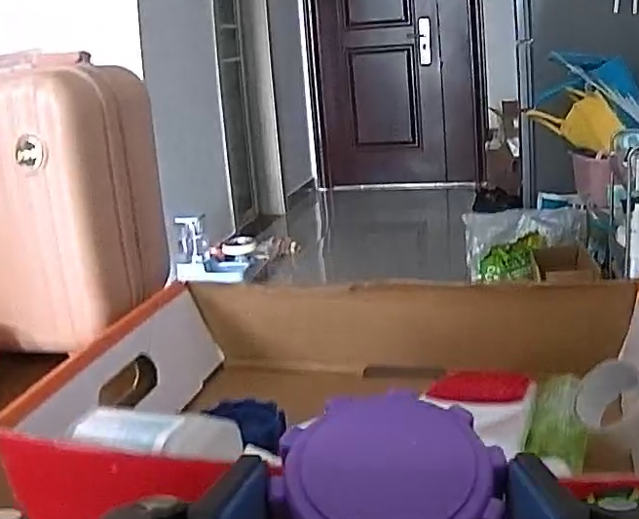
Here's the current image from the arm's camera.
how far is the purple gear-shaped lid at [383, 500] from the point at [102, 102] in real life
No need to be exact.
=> 19 in
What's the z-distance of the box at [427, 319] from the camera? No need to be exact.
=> 19 in
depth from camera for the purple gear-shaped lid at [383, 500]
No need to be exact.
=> 5 in
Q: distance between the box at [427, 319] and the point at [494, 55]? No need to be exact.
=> 172 in
